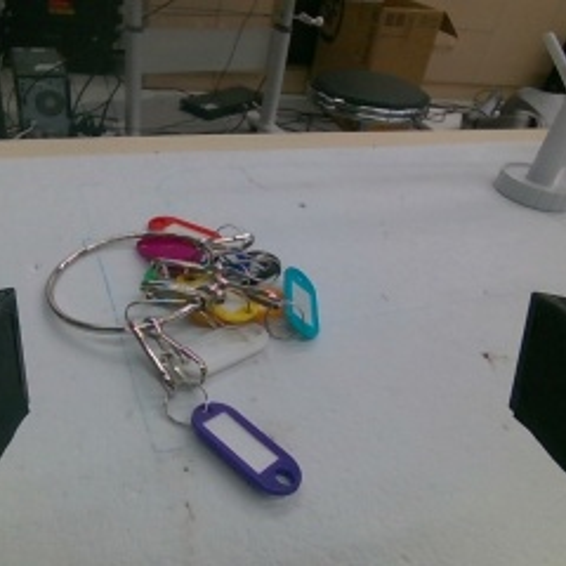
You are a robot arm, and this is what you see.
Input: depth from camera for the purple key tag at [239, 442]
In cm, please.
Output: It's roughly 19.4 centimetres from the lens.
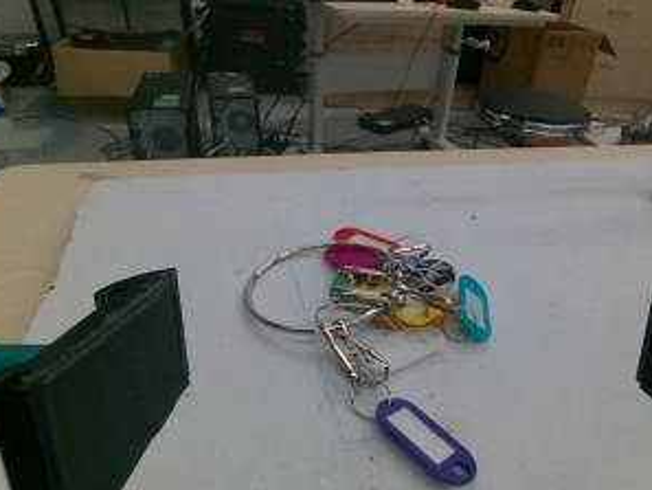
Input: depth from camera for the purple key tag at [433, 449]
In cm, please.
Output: It's roughly 19.4 centimetres from the lens.
